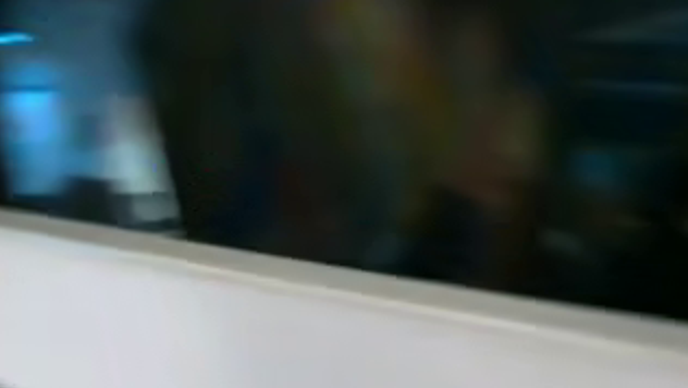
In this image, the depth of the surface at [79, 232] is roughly 80 cm.
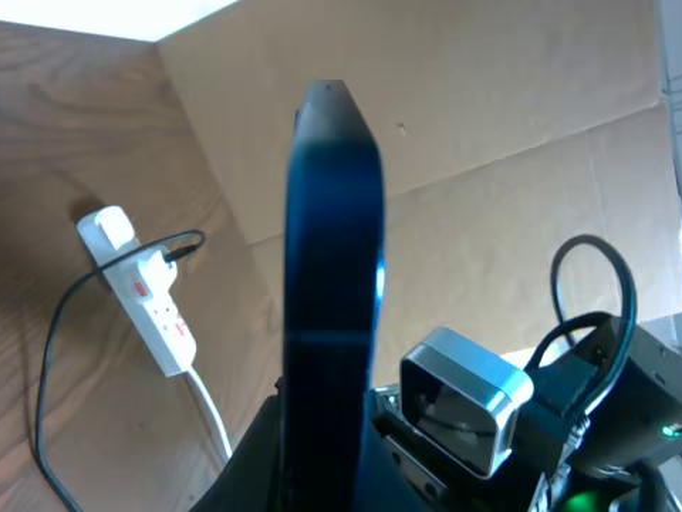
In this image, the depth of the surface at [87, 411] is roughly 41 cm.
